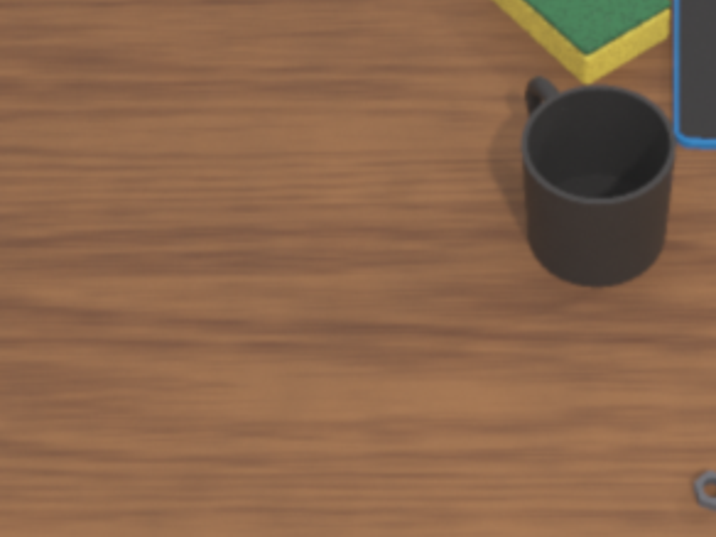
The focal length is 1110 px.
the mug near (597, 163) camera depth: 624 millimeters
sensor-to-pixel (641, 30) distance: 667 millimeters
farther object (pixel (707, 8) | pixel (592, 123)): pixel (707, 8)
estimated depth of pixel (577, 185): 631 millimeters
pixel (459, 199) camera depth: 643 millimeters
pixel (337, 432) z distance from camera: 573 millimeters
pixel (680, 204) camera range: 616 millimeters
